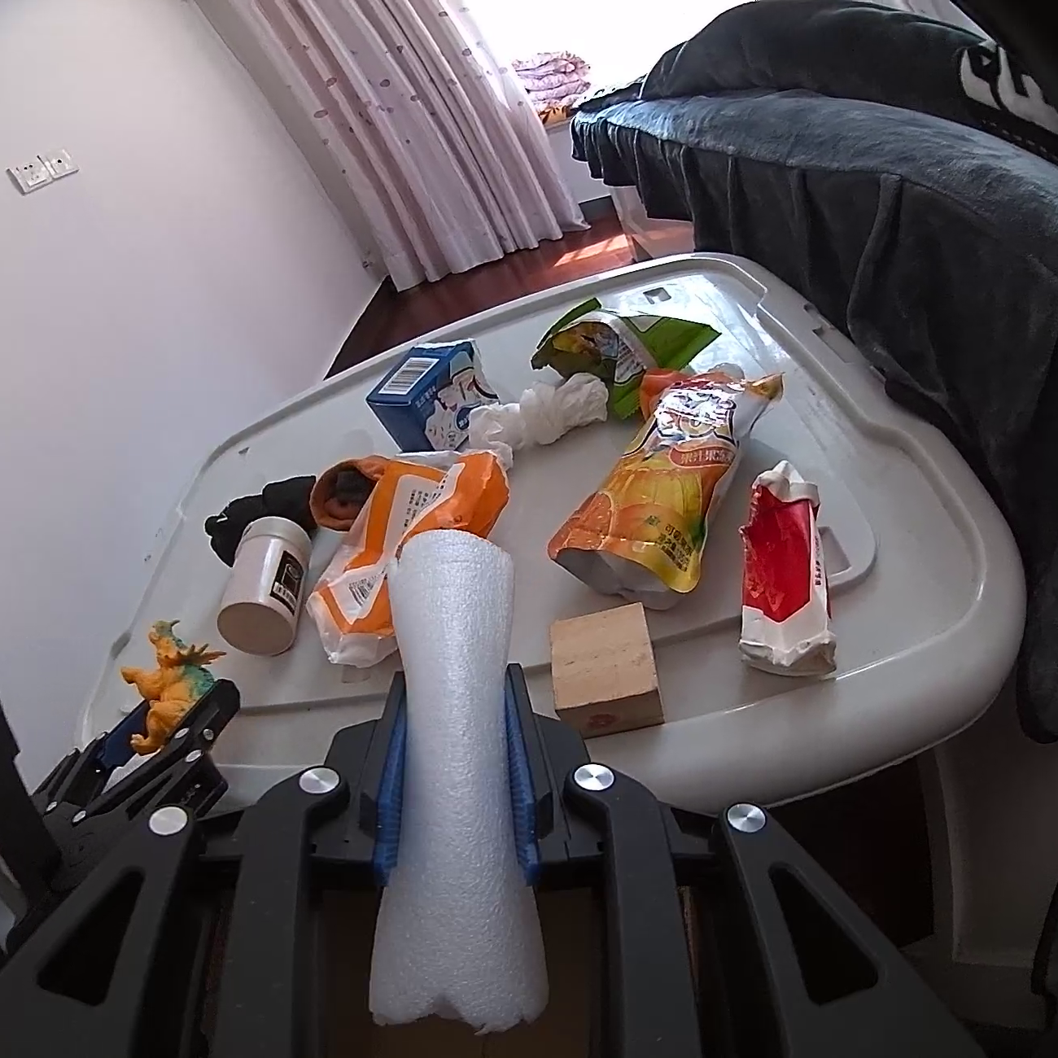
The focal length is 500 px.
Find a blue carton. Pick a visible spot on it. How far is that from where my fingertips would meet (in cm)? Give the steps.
Where the fingertips would meet: pixel (463, 704), depth ≈ 12.9 cm
Blue carton: pixel (424, 402), depth ≈ 31.1 cm
Ahead = object depth - fingertip depth = 31.1 - 12.9 = 18.2 cm
Right of the fingertips ≈ -2.4 cm
Down from the fingertips ≈ -14.2 cm
Straight-line distance = √(ahead² + right² + down²) = √(18.2² + (-2.4)² + (-14.2)²) = 23.2 cm
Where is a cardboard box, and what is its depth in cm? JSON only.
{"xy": [601, 655], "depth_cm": 16.2}
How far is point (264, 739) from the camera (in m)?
0.248
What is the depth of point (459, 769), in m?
0.091
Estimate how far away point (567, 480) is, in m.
0.273
